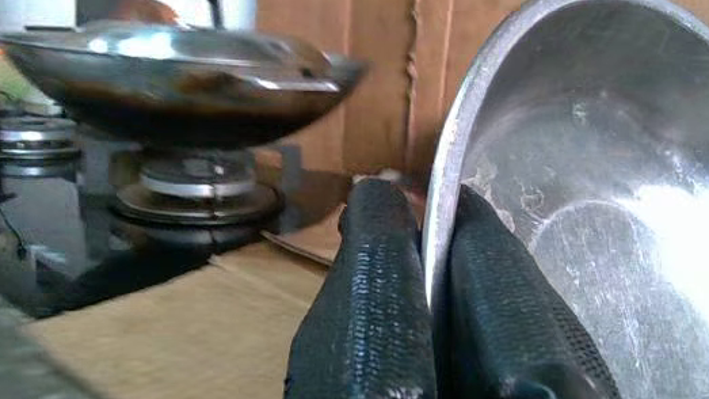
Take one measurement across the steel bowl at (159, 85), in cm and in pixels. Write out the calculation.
True size: about 26.3 cm
Opposite edges: (22, 73), (340, 101)
Size in the image = sqrt((340 - 22)^2 + (101 - 73)^2) = 319 px
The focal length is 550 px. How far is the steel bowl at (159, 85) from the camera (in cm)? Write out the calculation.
Depth = focal length * true size / size in the image = 550 * 26.3 / 319 = 45.3 cm
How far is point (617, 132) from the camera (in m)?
0.158
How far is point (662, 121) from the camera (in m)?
0.160
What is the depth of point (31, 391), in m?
0.261
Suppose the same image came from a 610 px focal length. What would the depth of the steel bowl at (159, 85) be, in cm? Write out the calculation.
Depth = focal length * true size / size in the image = 610 * 26.3 / 319 = 50.3 cm
